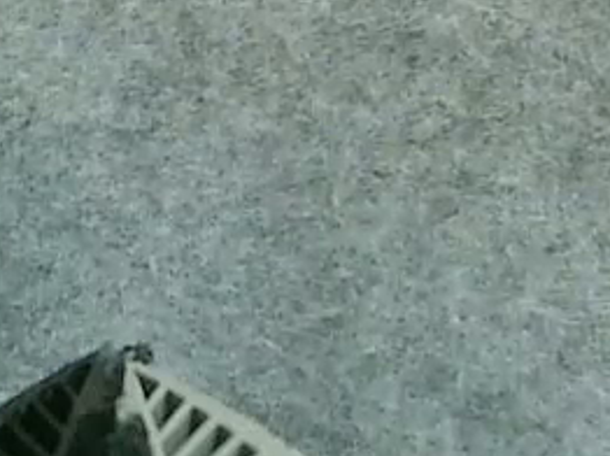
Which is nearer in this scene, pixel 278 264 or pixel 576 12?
pixel 278 264

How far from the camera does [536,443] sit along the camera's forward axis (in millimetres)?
206

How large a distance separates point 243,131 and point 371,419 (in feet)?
0.21

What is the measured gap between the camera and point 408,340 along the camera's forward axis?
20.8 cm

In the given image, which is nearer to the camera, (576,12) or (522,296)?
(522,296)

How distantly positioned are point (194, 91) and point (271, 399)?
0.07m

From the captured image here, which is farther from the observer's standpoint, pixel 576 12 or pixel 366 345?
pixel 576 12

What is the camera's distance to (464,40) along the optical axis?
23.5cm

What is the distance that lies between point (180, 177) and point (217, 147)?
0.01 metres

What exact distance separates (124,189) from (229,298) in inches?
1.20

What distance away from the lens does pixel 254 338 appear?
201 millimetres

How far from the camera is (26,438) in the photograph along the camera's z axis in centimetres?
11.0

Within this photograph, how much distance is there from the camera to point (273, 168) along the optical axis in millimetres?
215

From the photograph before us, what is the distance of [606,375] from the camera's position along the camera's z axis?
0.701 ft

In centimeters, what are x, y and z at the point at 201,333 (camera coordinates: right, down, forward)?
(-2.0, 2.0, 20.0)

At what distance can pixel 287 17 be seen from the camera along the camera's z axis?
229mm

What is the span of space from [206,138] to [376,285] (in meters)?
0.04

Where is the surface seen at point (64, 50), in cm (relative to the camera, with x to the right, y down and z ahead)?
(-5.0, -3.7, 21.5)

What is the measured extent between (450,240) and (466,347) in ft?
0.07

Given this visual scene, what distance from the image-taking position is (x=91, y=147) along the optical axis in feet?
0.68

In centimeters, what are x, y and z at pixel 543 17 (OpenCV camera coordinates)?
(5.1, -4.6, 24.1)
